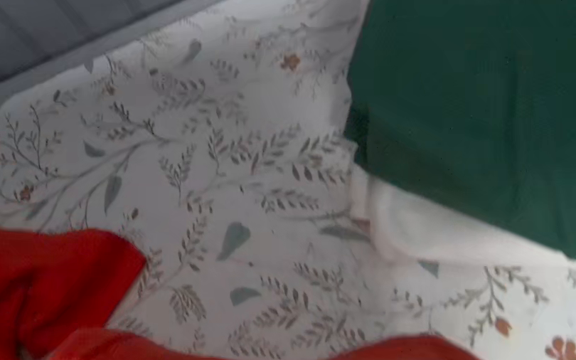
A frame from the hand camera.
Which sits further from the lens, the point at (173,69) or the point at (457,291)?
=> The point at (173,69), I'd say.
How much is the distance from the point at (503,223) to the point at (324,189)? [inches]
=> About 4.8 in.
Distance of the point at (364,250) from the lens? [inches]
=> Somewhere near 13.2 in.
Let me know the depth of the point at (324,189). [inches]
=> I'd estimate 13.9 in.
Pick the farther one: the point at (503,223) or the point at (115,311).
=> The point at (115,311), it's more distant.
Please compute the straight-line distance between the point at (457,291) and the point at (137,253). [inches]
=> About 9.0 in apart.
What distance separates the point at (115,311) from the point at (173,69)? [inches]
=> 7.9 in or so.
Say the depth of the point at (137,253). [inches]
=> I'd estimate 14.3 in.
